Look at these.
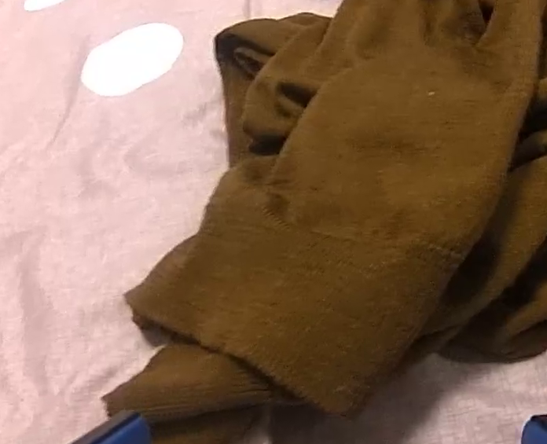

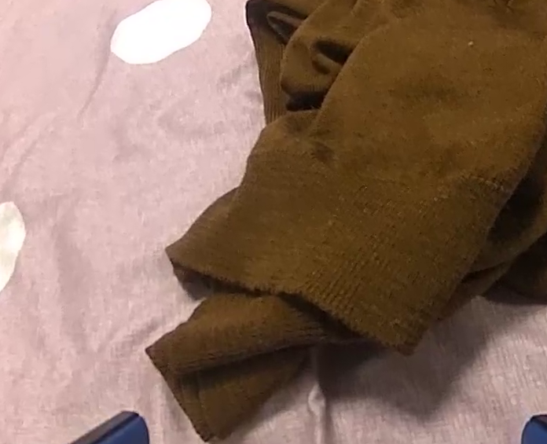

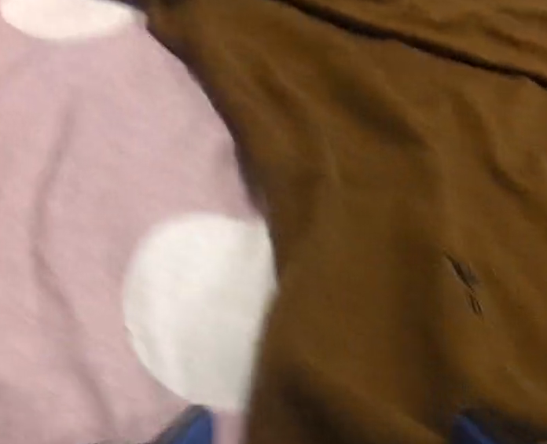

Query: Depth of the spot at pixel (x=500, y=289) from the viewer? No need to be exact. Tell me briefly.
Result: Depth: 20 cm.
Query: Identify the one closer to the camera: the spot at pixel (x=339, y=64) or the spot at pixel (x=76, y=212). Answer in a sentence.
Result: I'd say the spot at pixel (x=76, y=212).
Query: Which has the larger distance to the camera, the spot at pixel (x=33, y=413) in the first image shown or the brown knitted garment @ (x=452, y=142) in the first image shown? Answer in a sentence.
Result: That would be the spot at pixel (x=33, y=413) in the first image shown.
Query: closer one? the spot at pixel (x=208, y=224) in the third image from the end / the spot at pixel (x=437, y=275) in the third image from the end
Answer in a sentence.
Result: The spot at pixel (x=437, y=275) in the third image from the end is nearer the lens.
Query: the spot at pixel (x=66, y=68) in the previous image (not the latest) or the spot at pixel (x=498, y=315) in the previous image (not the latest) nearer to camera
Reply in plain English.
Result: The spot at pixel (x=498, y=315) in the previous image (not the latest).
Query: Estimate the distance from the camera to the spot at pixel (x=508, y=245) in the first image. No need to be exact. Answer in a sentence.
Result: It's roughly 16 cm from the lens.
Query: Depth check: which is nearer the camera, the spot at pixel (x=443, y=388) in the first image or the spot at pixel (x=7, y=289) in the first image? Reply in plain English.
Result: The spot at pixel (x=443, y=388) in the first image, it seems.
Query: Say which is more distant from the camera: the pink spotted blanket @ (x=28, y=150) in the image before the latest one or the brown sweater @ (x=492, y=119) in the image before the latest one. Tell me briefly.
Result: The pink spotted blanket, I'd say.
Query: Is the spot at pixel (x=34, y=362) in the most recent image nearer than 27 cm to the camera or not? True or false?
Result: true
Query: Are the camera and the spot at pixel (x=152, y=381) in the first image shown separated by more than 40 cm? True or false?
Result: false
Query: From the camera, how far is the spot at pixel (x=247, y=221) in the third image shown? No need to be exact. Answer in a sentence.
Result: It's 21 cm away.
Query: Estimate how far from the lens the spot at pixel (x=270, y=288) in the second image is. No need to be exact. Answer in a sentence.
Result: The camera is 17 cm from the spot at pixel (x=270, y=288) in the second image.
